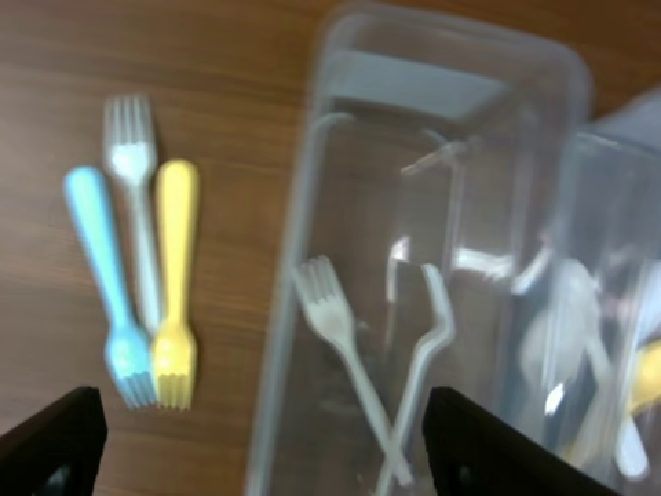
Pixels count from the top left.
Question: Which way, left or right, should a helper shove the blue handle @ x=90, y=204, as seen by the camera, so the gap between it and the gripper shrinks?
Answer: right

Question: Suppose two grippers wait at opposite side edges of the image. Which one, right or left, has the shorter reach to the yellow fork @ x=175, y=349?
Answer: left

Question: Say the yellow handle @ x=178, y=174 is blown leftward. Does it drift toward the middle or the edge of the image?
Answer: the edge

